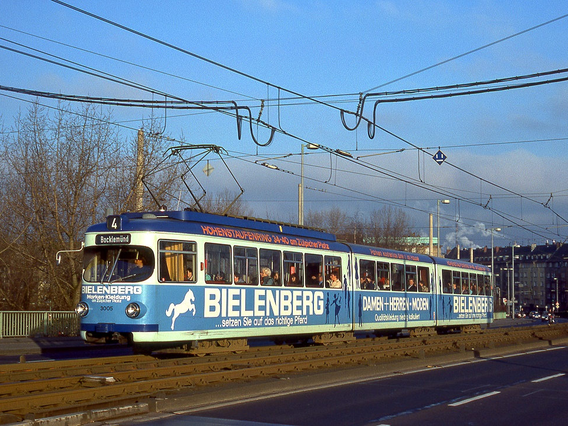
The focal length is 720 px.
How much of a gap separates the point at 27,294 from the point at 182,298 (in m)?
20.5

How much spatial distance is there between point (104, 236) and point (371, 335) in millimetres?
21311

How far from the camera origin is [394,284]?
84.4 feet

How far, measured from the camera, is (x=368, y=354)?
1819 cm

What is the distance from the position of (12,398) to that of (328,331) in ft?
42.5

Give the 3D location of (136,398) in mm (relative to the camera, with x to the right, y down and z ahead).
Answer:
(-2164, 2716, 10655)

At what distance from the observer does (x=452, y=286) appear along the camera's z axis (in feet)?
101

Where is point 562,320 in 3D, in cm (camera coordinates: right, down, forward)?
(2430, 935, 6264)

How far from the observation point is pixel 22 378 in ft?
40.7

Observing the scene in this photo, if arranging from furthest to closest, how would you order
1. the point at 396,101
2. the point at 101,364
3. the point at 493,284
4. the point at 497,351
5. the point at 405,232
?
the point at 405,232
the point at 493,284
the point at 497,351
the point at 396,101
the point at 101,364

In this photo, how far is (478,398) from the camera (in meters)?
12.3

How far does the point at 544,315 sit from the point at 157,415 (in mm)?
46070

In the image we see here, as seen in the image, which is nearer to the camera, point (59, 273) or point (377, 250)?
point (377, 250)

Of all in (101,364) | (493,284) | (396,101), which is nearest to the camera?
(101,364)

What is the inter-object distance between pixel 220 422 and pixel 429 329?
2137 cm

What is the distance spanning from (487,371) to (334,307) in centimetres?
597

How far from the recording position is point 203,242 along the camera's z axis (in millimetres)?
16431

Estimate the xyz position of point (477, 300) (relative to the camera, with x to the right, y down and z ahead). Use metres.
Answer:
(9.27, 4.19, 34.38)

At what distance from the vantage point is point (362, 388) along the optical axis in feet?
44.4

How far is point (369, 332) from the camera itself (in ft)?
119

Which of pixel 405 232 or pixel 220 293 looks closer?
pixel 220 293

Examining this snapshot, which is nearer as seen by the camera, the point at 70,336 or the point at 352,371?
the point at 352,371

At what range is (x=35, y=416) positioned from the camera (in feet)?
29.2
